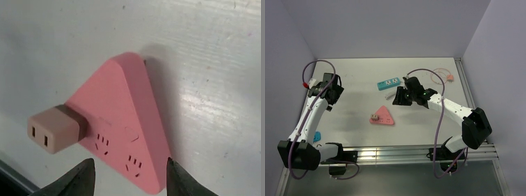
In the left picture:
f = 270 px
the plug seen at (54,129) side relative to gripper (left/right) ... left
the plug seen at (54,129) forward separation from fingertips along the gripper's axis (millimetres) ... 82
